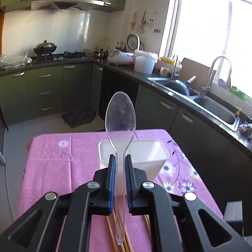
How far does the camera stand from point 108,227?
0.843ft

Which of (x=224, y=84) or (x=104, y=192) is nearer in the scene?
(x=104, y=192)

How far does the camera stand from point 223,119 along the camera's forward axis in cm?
91.1

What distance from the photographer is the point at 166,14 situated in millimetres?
1139

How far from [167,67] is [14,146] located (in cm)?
197.1

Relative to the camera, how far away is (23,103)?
1.298 meters

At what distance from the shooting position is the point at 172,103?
87.3 centimetres

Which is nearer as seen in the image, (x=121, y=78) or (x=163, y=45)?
(x=121, y=78)

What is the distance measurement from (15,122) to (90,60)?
129.3 cm

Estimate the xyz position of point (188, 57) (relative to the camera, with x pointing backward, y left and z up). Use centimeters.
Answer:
(-129.1, -73.3, 78.2)

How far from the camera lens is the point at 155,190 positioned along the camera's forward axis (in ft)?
0.249

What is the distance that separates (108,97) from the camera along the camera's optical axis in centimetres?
150.6

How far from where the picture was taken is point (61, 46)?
1632mm

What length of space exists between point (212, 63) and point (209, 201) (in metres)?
1.035

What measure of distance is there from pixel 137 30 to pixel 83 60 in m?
0.868

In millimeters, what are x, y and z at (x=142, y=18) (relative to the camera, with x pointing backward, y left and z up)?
(-1398, -249, 1452)
